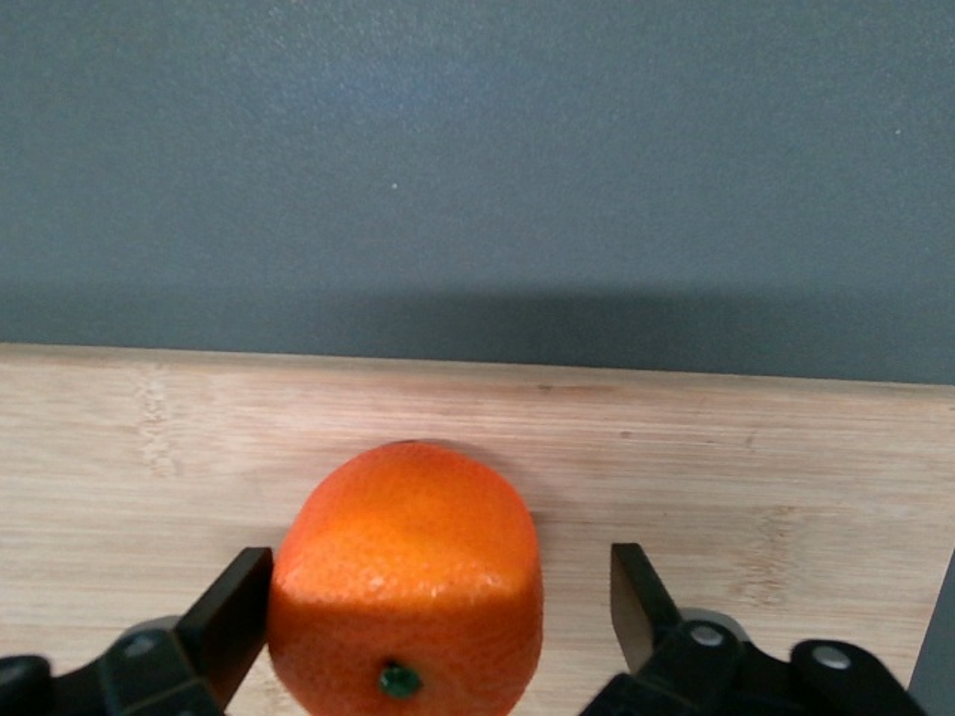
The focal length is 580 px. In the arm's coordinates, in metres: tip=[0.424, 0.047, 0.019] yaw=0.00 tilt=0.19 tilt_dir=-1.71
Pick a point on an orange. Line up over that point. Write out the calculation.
Orange: pixel (406, 575)
Spot straight below the gripper: (445, 582)
Gap right in the image ≈ -0.004 m
Gap up in the image ≈ 0.029 m
Image right, in the arm's axes = (cos(yaw), sin(yaw)) = (cos(0.00), sin(0.00)) = (1.000, 0.000)
Image up, in the arm's axes = (-sin(yaw), cos(yaw)) = (0.000, 1.000)
Move = gap right × image right + gap up × image up = -0.004 × (1.000, 0.000) + 0.029 × (0.000, 1.000) = (-0.004, 0.029) m
New position = tip + move = (0.424, 0.047) + (-0.004, 0.029) = (0.420, 0.076) m
Distance to move = √((-0.004)² + 0.029²) = 0.029 m
Lined up already (within 0.02 m)? 0.029 ≥ 0.02, so no
